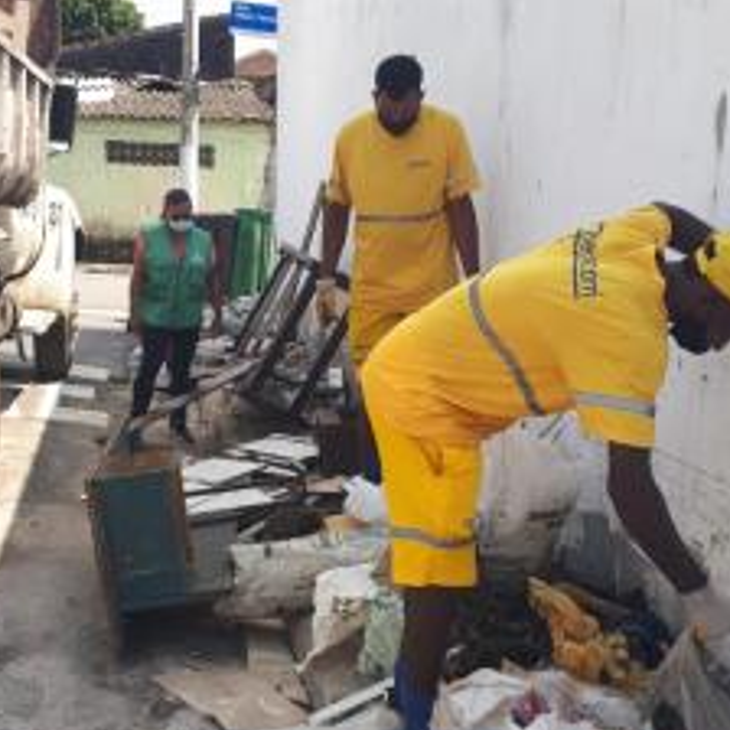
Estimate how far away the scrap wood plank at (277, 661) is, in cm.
441.2
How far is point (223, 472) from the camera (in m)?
5.89
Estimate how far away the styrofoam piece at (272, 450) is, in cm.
631.6
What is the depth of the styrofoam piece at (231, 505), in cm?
534.4
